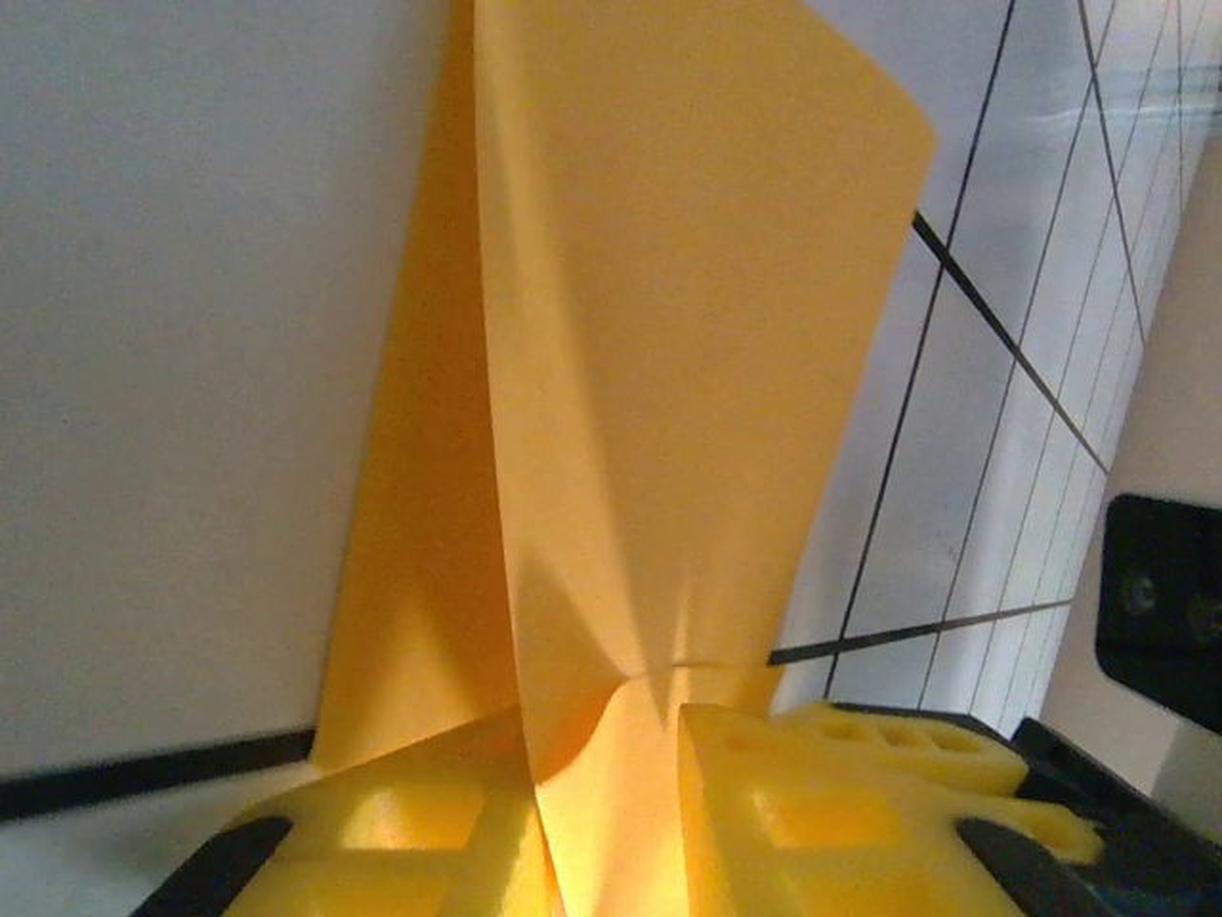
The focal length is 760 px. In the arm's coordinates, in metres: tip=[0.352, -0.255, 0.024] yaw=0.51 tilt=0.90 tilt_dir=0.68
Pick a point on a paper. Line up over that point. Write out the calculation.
Paper: pixel (650, 383)
Where the gripper would land: (543, 698)
Gap right in the picture ~ 0.022 m
Gap up in the picture ~ 0.039 m
Picture right, in the arm's axes = (cos(yaw), sin(yaw)) = (cos(0.51), sin(0.51)) = (0.873, 0.488)
Picture up, in the arm's axes = (-sin(yaw), cos(yaw)) = (-0.488, 0.873)
Move = gap right * picture right + gap up * picture up = 0.022 * (0.873, 0.488) + 0.039 * (-0.488, 0.873) = (0.000, 0.045) m
Target = tip + move = (0.352, -0.255) + (0.000, 0.045) = (0.352, -0.210) m
Distance to move = sqrt(0.000**2 + 0.045**2) = 0.045 m
Lined up before the move (within 0.02 m)? 0.045 >= 0.02, so no
